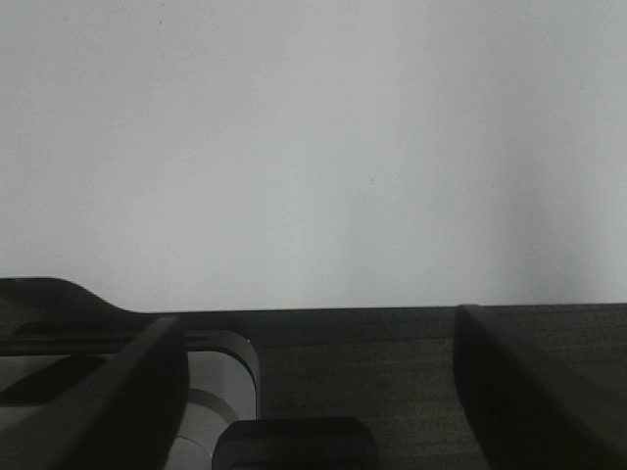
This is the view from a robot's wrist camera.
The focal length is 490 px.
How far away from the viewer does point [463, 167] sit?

It's about 12.8 inches away.

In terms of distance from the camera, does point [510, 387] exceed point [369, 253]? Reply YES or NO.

NO

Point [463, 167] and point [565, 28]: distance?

It's about 4.5 inches.

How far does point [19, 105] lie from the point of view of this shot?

Roughly 12.4 inches.

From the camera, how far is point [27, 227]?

Around 12.4 inches.

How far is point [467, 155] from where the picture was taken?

It's 12.8 inches away.

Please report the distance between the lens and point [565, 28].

12.9 inches from the camera.

